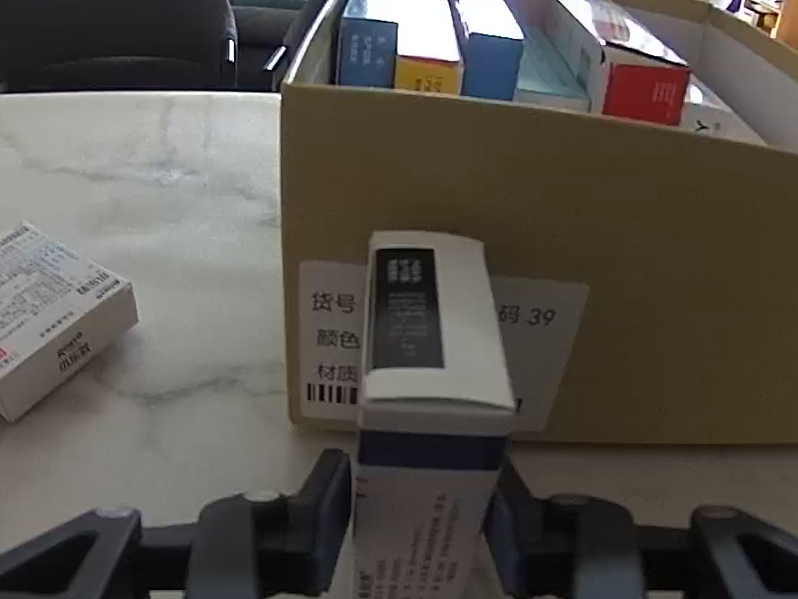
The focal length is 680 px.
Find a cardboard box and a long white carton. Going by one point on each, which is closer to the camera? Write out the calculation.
Cardboard box: at (16, 317), depth ≈ 22.0 cm
Long white carton: at (438, 406), depth ≈ 11.5 cm
Depths: 11.5 < 22.0
Closer to the camera: long white carton
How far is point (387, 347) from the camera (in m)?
0.126
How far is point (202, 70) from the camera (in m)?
0.986
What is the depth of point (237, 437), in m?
0.221
